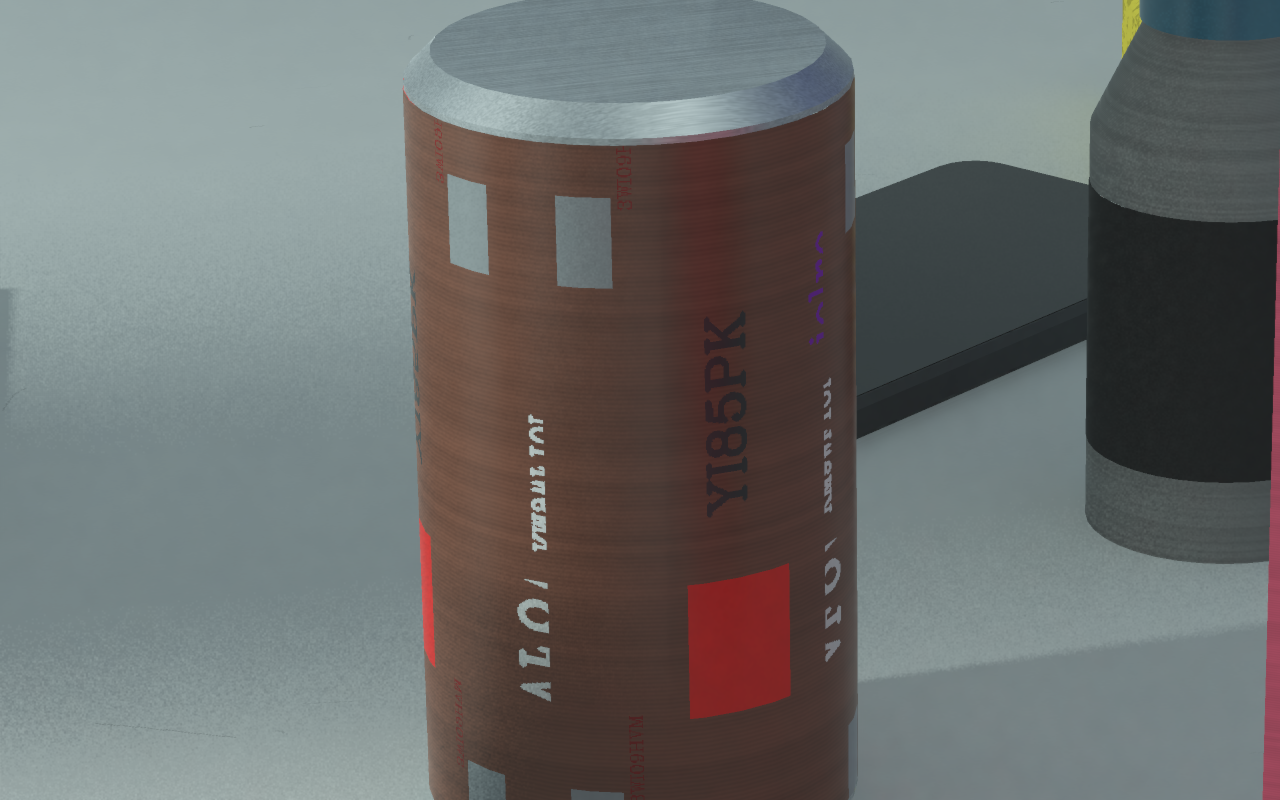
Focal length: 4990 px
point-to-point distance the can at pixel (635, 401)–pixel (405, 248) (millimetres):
315
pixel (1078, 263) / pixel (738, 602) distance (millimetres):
269
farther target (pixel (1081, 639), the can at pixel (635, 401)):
pixel (1081, 639)
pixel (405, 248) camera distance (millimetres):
1023
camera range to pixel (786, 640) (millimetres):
735
